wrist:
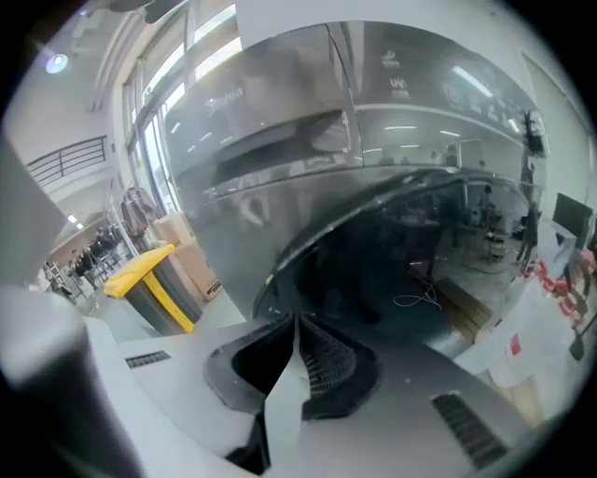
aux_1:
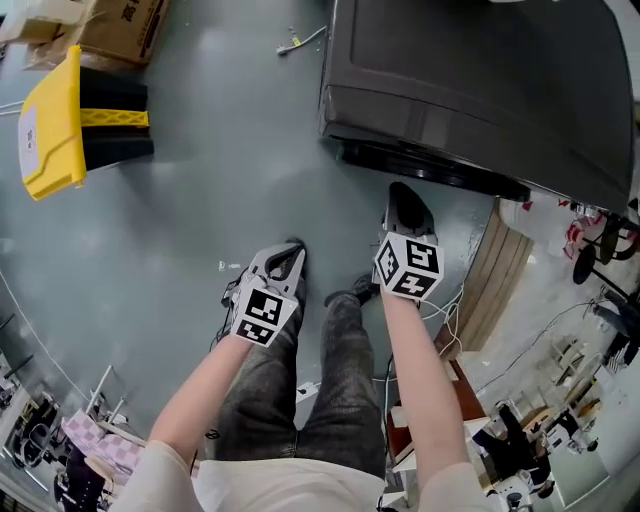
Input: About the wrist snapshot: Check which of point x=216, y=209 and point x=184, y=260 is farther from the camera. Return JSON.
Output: {"answer": "point x=184, y=260"}
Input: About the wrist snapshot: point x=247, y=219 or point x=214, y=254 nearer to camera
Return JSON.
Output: {"answer": "point x=247, y=219"}
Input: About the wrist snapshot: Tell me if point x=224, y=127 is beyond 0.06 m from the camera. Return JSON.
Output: {"answer": true}
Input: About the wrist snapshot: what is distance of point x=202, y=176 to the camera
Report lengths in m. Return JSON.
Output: {"answer_m": 0.121}
